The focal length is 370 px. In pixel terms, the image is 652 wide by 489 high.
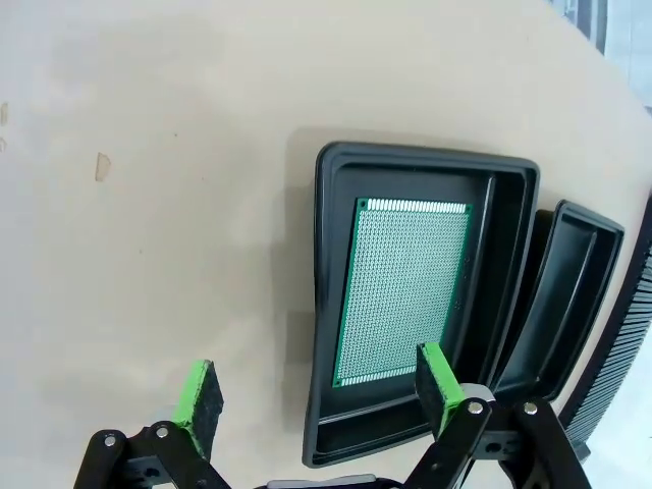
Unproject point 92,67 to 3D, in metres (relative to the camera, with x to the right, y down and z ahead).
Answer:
(-0.097, -0.076, 0.119)

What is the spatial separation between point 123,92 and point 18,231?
80 mm

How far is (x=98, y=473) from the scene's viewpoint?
0.068 m

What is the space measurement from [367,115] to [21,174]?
6.49 inches

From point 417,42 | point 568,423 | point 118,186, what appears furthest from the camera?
point 568,423

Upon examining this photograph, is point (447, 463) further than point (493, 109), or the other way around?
point (493, 109)

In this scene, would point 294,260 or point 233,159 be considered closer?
point 233,159

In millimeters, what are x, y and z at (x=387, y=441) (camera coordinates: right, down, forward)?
(41, 126, 217)

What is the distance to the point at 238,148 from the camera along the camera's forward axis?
6.09 inches

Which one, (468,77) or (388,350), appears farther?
(388,350)

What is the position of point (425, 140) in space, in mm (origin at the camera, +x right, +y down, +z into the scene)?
(54, -59, 187)

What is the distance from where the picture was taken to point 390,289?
8.20 inches

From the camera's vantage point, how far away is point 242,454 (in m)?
0.212

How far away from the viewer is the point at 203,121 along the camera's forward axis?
0.145 metres

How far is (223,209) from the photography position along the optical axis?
161 millimetres

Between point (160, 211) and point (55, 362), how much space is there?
101 millimetres

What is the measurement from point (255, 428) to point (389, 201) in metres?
0.158

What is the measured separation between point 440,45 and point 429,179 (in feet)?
0.250

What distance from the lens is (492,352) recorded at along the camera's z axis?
222 millimetres

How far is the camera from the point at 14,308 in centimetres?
13.4

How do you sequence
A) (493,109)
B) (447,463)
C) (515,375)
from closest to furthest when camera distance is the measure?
(447,463) < (493,109) < (515,375)

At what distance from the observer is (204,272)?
0.167m

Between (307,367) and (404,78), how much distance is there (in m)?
0.168
